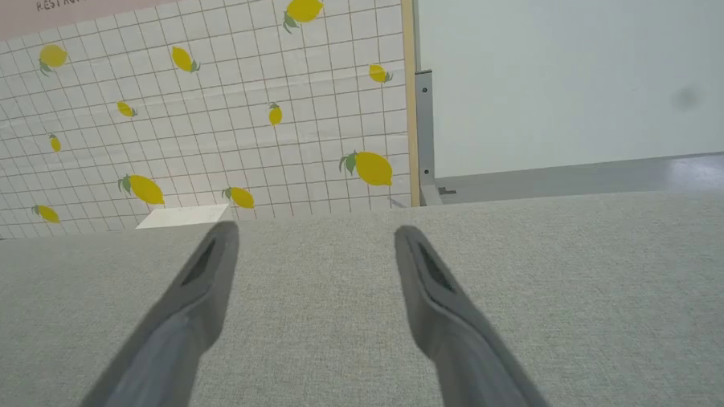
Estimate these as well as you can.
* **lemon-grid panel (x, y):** (205, 120)
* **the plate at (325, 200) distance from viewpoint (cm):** Plate not visible.
